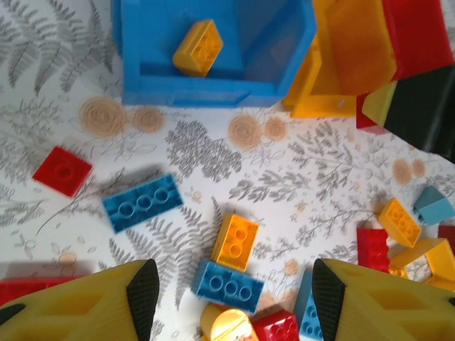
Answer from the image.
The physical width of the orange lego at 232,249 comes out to 36 mm.
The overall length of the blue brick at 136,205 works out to 63 mm.
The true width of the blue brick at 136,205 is 31 mm.
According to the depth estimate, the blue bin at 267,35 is 273 mm from the camera.
